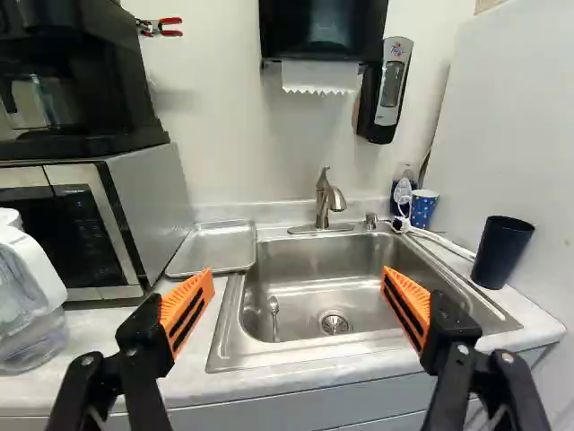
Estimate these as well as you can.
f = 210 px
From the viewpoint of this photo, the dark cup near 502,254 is 48 centimeters away.
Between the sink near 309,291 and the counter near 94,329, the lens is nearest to the counter.
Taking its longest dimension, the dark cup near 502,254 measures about 18 centimeters.
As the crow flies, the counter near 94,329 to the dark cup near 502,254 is 90 centimeters.
